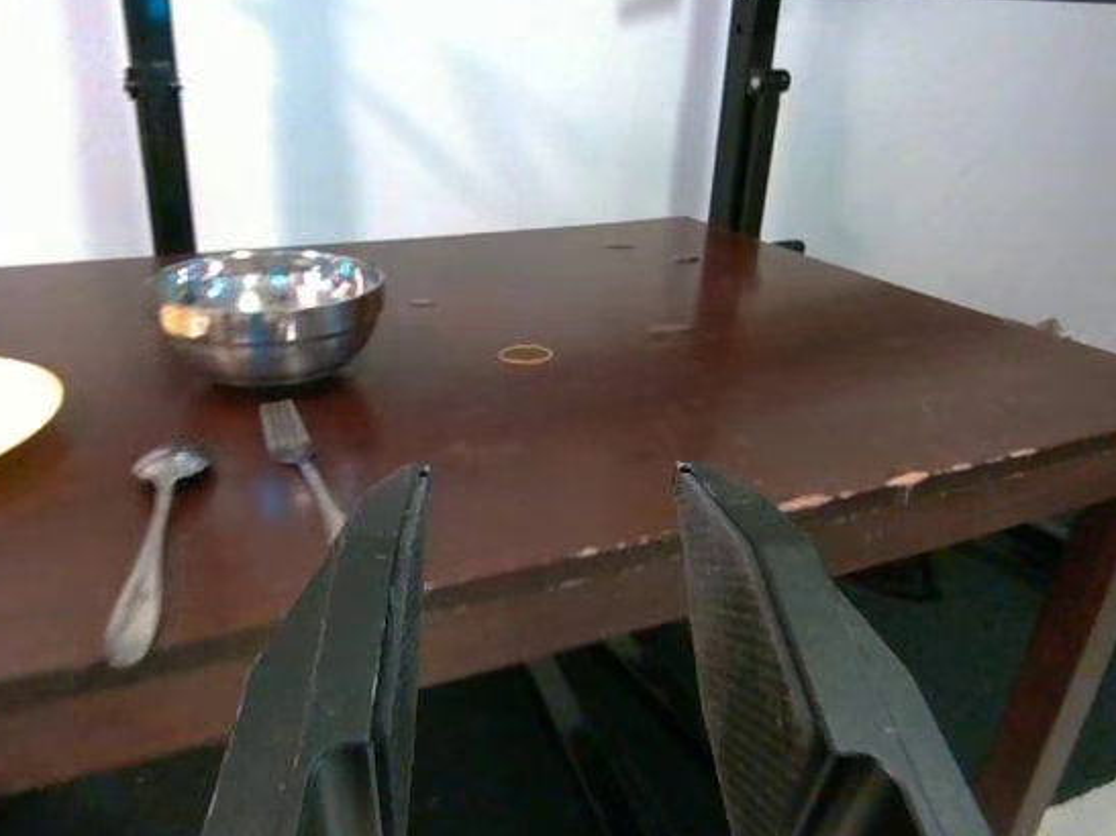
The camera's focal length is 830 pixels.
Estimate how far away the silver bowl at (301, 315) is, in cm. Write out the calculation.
Actual span ~ 13.6 cm
Opposite edges: (160, 324), (380, 311)
Apparent span = sqrt((380 - 160)**2 + (324 - 311)**2) = 220 px
Distance = focal length * actual span / apparent span = 830 * 13.6 / 220 = 51.3 cm
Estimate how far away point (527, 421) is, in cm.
50.2
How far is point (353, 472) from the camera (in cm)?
43.8
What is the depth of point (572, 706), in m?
0.951
